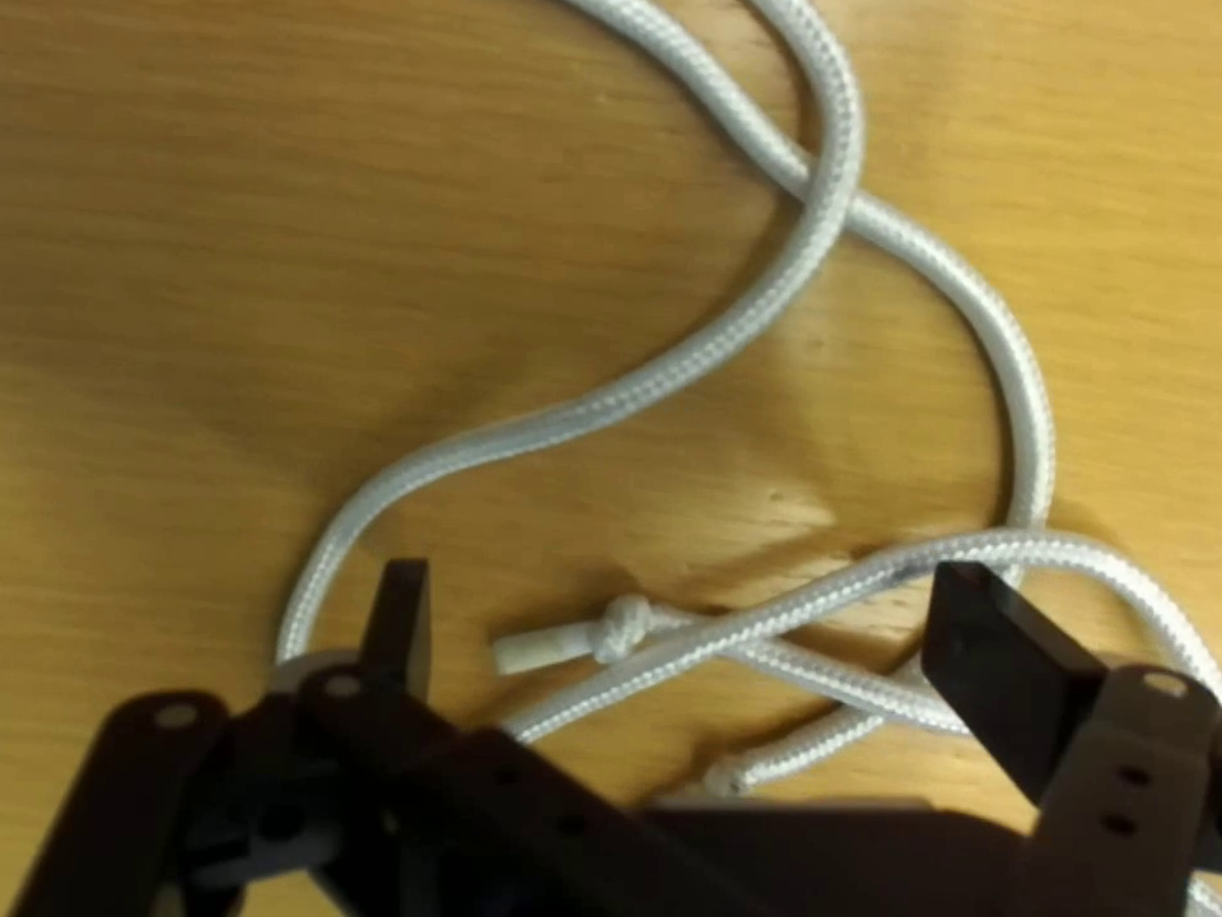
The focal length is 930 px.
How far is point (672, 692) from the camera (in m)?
0.190
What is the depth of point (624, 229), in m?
0.159
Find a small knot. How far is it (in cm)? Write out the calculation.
Location: (623, 628)
Edge pixels: (605, 664), (639, 595)
Span in the image = √((639 - 605)² + (664 - 595)²) = 77 px
Real span ≈ 1.5 cm
Distance = focal length · real span / span in the image = 930 · 1.5 / 77 = 18.1 cm
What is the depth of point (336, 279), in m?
0.164
